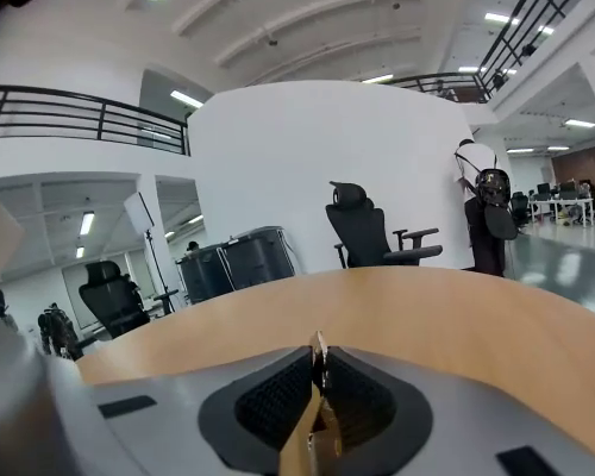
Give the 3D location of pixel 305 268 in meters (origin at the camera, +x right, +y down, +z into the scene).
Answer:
(0.097, 0.394, 2.314)

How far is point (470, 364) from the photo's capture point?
4.27 inches

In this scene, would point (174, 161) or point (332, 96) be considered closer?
point (332, 96)

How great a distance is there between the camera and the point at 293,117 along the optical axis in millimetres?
2179

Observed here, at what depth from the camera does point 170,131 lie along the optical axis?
2744 millimetres

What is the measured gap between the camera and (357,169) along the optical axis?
6.464 ft

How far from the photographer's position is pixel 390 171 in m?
1.840

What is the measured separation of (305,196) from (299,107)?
1.215 m

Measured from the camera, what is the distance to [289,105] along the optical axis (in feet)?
7.152

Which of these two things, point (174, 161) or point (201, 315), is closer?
point (201, 315)

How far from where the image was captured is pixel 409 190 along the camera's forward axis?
178.2cm

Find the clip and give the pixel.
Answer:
(319, 414)

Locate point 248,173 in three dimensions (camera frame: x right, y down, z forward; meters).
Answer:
(-0.702, -0.916, 2.488)

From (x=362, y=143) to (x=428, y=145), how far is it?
781mm

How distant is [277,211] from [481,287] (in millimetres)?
2273

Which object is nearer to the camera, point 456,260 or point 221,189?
point 456,260

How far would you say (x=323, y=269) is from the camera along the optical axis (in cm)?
222.7

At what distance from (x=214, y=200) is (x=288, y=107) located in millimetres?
1727
